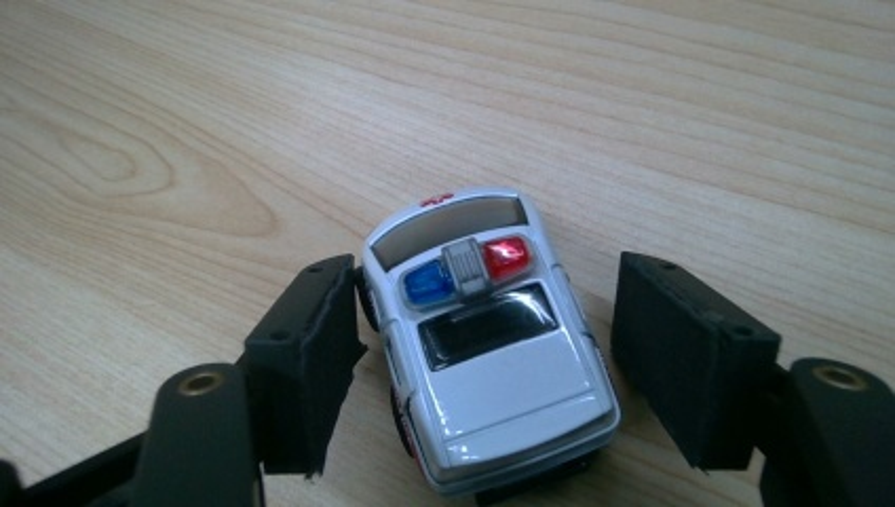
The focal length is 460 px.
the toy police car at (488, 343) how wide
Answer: The width of the toy police car at (488, 343) is 3 cm.
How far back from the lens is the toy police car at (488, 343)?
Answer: The toy police car at (488, 343) has a depth from the camera of 7 cm.
